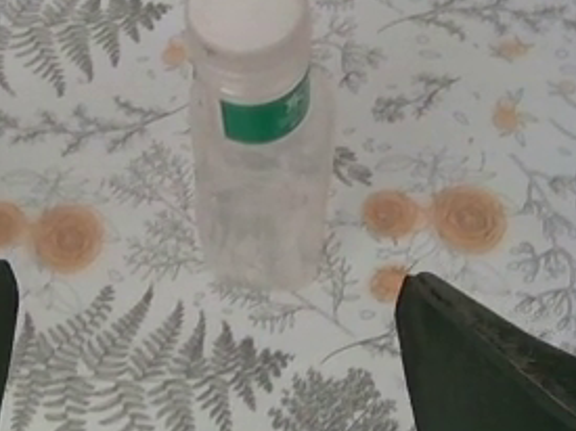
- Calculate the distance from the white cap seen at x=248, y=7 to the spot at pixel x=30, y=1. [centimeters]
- The straight-line distance between the white cap seen at x=248, y=7 and the spot at pixel x=30, y=1 is 30.0cm.
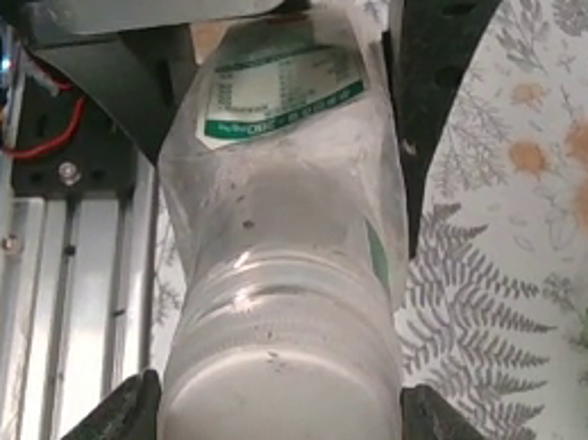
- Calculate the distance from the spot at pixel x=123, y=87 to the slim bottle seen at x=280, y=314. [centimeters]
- The straight-line distance between the spot at pixel x=123, y=87 and the slim bottle seen at x=280, y=314 is 10.4cm.
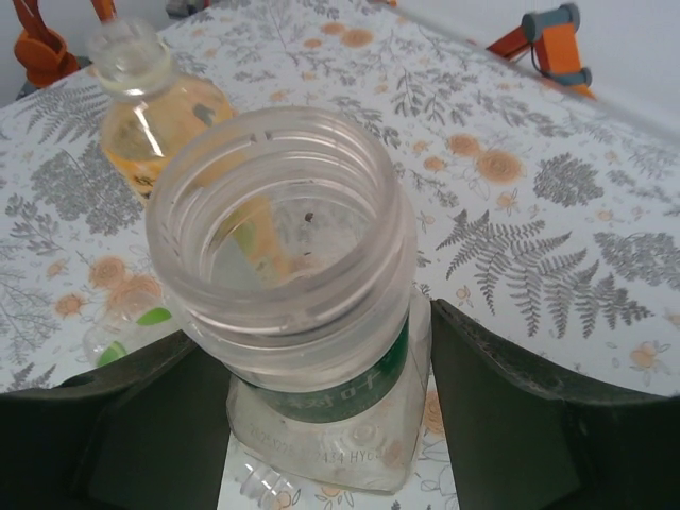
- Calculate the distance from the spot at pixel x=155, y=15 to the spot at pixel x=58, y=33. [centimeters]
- The straight-line distance between the spot at pixel x=155, y=15 and the spot at pixel x=58, y=33 is 13.6cm.
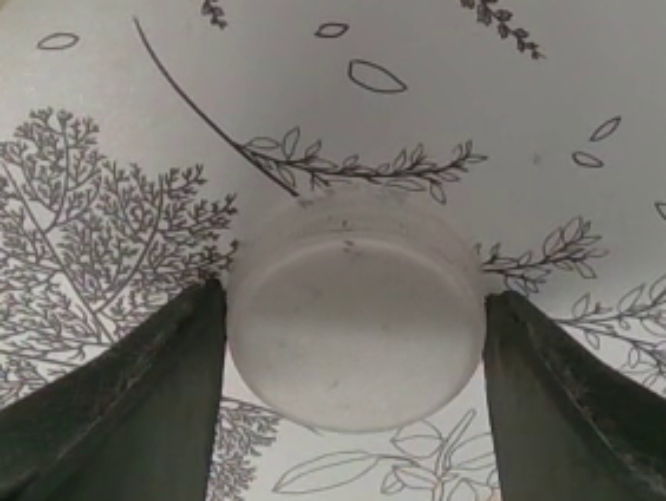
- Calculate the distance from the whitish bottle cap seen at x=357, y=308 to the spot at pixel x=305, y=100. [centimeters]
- The straight-line distance between the whitish bottle cap seen at x=357, y=308 and the spot at pixel x=305, y=100 is 3.1cm.
